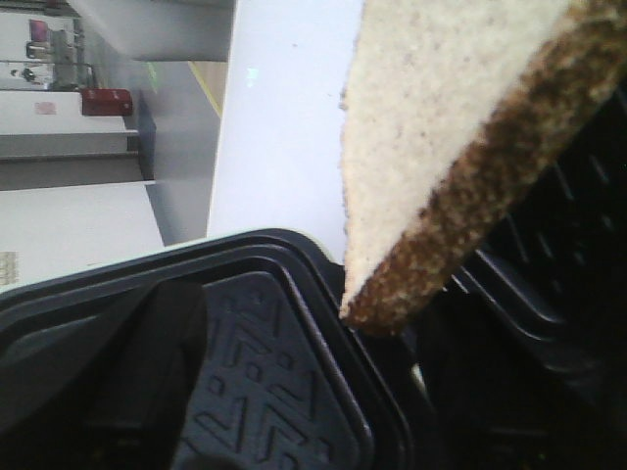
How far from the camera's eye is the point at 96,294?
188 millimetres

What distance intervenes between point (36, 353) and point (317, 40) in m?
0.320

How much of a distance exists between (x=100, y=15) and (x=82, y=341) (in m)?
1.129

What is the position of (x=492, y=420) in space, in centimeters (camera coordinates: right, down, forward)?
(2.7, 3.1, 7.3)

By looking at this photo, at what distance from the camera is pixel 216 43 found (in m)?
1.144

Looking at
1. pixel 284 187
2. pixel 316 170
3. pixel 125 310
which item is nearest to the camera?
pixel 125 310

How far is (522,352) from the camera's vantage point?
0.090 meters

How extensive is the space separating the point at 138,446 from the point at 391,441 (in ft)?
0.327

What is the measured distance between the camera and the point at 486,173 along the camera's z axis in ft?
0.240

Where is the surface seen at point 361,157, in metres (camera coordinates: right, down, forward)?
(0.012, -0.014, 0.123)

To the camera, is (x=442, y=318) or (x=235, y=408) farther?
(x=235, y=408)

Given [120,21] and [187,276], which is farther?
[120,21]

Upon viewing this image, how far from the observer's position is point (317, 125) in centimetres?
36.9

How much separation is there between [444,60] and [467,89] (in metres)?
0.012

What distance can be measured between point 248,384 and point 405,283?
0.301 ft

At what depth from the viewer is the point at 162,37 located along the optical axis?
1081mm

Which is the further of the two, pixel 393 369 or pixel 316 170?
pixel 316 170

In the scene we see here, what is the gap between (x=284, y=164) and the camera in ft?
1.401

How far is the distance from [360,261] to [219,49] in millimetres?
1142

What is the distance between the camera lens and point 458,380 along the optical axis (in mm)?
83

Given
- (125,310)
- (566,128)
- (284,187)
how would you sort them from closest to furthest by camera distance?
(566,128) → (125,310) → (284,187)

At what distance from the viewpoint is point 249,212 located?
0.511m

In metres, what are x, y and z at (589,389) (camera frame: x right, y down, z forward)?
(0.075, 0.048, 0.131)
